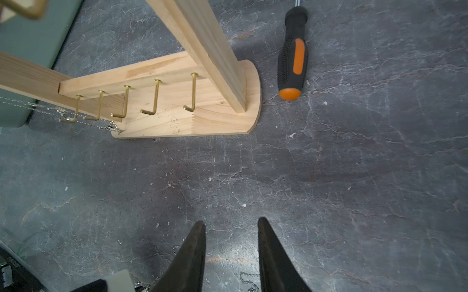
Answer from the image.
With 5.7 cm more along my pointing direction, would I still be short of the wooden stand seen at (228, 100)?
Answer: yes
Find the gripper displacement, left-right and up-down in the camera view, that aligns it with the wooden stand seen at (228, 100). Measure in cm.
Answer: left by 0.3 cm, then up by 4.7 cm
